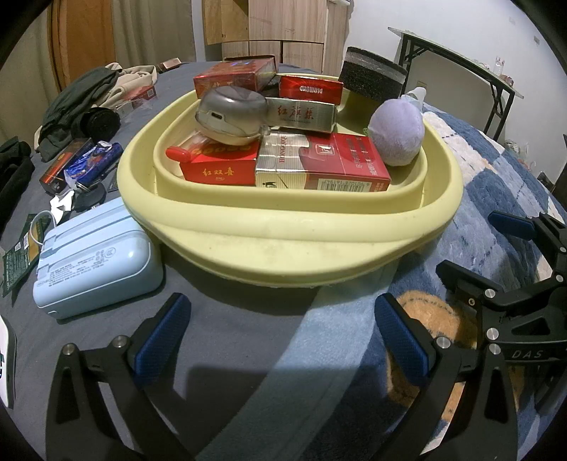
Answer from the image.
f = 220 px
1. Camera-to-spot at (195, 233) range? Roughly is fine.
3 inches.
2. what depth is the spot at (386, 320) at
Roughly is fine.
4 inches.
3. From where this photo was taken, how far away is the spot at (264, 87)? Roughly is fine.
6 inches.
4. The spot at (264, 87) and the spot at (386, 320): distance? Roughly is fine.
7 inches.
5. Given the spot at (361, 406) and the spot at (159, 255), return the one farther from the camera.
The spot at (159, 255).
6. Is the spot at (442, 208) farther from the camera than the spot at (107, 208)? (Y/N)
N.
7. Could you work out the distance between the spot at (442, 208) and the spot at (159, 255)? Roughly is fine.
6 inches.
